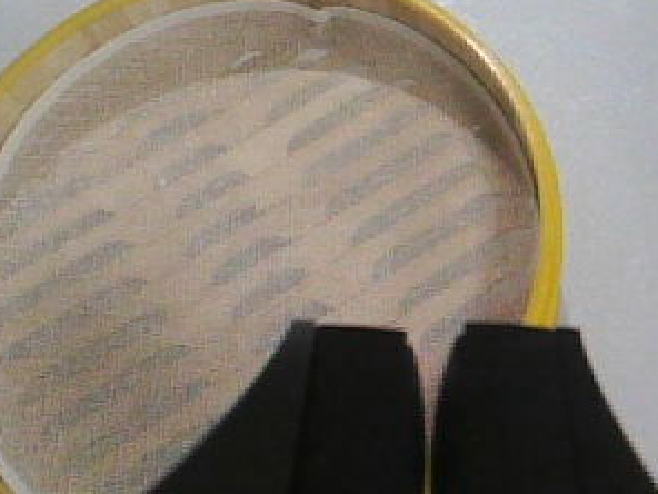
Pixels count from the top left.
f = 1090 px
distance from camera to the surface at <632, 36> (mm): 440
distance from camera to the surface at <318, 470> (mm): 92
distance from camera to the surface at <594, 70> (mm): 438
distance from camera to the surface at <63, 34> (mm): 415
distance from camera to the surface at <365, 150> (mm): 419
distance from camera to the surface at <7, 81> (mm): 411
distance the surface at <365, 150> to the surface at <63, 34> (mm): 121
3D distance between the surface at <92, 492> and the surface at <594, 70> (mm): 248
